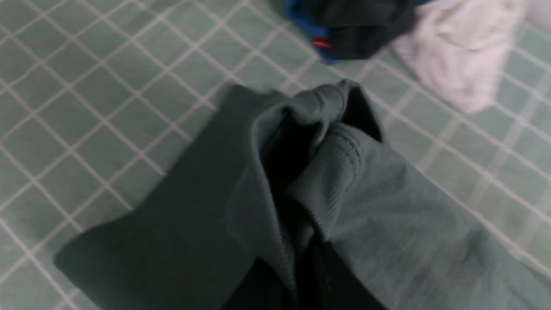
The camera sees point <488, 161> at a depth of 0.360 metres.
The distance from point <275, 67> to point <168, 54> is 0.107 metres.
For point <276, 267> versus point <177, 27>, the deeper object is point <177, 27>.
Seen from the camera, point <515, 138> lies at a depth of 0.373 metres.
The camera is separated from point <486, 37> by 0.400 metres.
From the lens, point <275, 67> is about 0.400 metres away.
